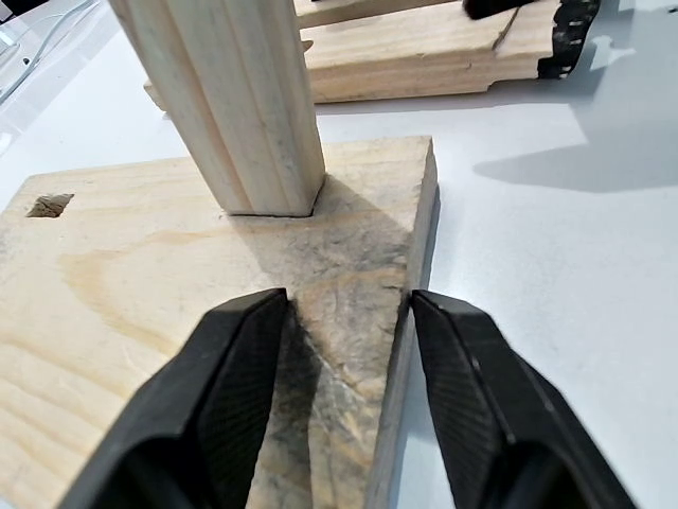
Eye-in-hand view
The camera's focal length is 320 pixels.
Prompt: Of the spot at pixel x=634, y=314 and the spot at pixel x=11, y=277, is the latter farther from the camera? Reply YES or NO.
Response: YES.

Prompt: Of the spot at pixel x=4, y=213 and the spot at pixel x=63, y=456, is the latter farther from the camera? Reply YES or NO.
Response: NO.

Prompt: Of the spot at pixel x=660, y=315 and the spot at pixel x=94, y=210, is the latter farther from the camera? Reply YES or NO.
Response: YES.

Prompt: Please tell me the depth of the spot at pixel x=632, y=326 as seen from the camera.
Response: About 9.7 centimetres.

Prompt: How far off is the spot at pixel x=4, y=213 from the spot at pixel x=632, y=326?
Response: About 29.2 centimetres.

